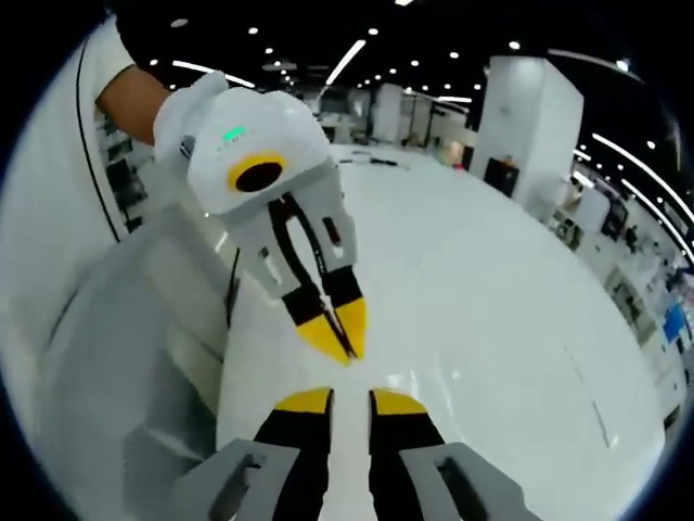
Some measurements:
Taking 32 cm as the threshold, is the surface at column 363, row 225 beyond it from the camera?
Yep.

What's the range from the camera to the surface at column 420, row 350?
It's roughly 27.5 cm from the lens.

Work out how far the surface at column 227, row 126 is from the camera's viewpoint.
Depth: 6.7 cm.

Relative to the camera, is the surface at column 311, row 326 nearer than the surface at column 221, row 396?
Yep.

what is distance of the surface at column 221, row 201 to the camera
The depth is 9.5 cm.

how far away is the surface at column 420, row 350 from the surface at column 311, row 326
Close to 18.1 cm.

